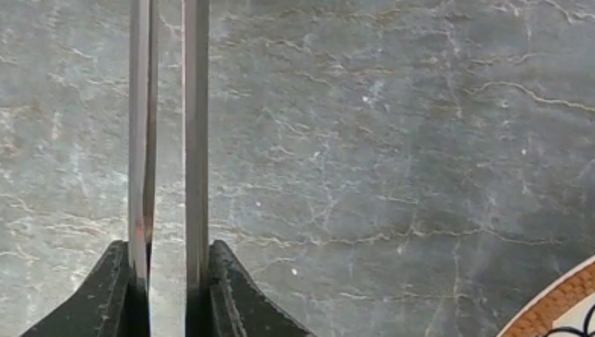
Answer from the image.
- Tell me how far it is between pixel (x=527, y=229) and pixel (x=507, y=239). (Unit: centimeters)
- Approx. 0.7cm
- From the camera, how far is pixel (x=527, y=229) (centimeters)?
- Approx. 24.8cm
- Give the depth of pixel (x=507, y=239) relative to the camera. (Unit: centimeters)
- Approx. 24.9cm
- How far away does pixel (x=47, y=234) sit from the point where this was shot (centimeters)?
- Approx. 26.4cm
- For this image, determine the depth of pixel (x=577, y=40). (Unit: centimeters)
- Approx. 25.2cm
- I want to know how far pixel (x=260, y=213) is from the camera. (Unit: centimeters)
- Approx. 25.7cm
